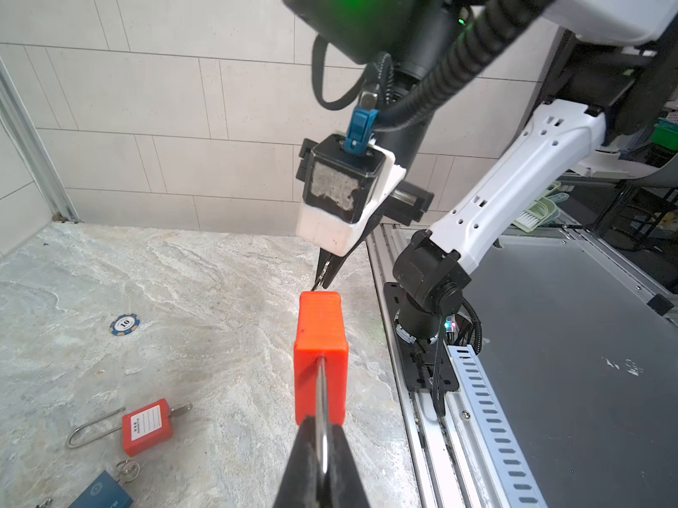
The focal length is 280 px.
(1) What depth would a depth sensor at the camera report for the spot at (318, 488)?
Solution: 2.4 inches
(2) Determine whether the spot at (617, 100) is positioned at a distance of less than 6 inches from the camera. Write 1 for yes and 0 for no.
Solution: 0
(3) Tell me the distance from the viewpoint to the spot at (232, 431).
Solution: 12.6 inches
(4) How far into the scene is the spot at (353, 49), counting from the camera?
Solution: 6.8 inches
(5) Estimate depth: the spot at (118, 237).
Solution: 22.6 inches
